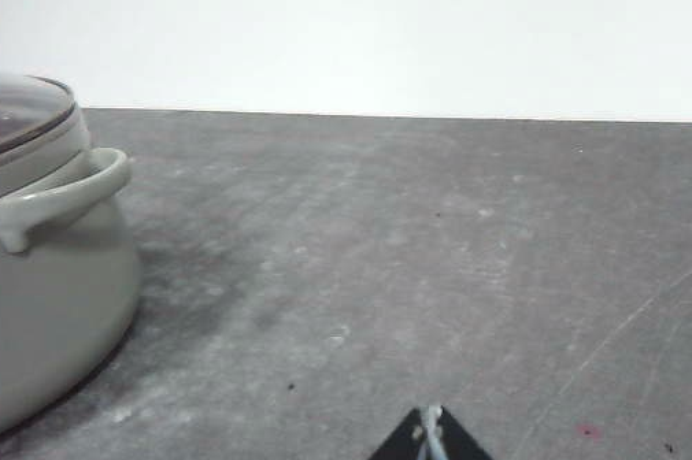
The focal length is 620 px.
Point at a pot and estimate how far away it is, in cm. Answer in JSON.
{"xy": [59, 259], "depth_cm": 29.9}
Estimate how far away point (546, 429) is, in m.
0.304
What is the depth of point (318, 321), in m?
0.394
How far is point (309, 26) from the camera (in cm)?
75.6
